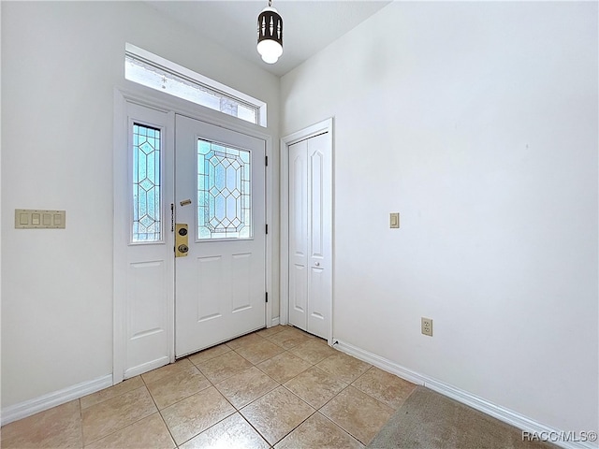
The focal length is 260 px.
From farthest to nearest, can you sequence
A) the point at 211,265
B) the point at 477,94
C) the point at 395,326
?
the point at 211,265
the point at 395,326
the point at 477,94

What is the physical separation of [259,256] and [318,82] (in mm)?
1824

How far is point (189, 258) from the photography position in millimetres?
2195

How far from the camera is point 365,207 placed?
6.99 feet

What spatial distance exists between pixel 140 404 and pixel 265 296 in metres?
1.37

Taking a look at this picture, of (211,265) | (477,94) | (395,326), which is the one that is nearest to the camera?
(477,94)

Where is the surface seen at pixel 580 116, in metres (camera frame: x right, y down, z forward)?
(1.36, -0.52, 1.26)

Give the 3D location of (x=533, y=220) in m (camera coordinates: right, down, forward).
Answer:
(1.25, -0.02, 1.38)

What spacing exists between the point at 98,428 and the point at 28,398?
19.9 inches

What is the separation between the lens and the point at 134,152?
1903mm

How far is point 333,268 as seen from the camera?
238 centimetres

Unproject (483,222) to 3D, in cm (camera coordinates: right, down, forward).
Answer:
(109, -1, 155)

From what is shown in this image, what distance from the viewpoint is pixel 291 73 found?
9.14 feet

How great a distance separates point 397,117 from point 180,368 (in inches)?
99.5

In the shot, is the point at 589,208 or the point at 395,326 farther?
the point at 395,326

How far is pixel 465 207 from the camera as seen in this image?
1612mm

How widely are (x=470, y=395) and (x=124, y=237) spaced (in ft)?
8.15

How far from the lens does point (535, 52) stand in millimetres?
1381

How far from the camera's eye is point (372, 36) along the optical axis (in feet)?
6.89

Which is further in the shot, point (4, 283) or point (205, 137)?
point (205, 137)

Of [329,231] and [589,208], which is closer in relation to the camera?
[589,208]

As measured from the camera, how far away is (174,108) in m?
2.09

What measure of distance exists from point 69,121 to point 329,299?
2.33 meters
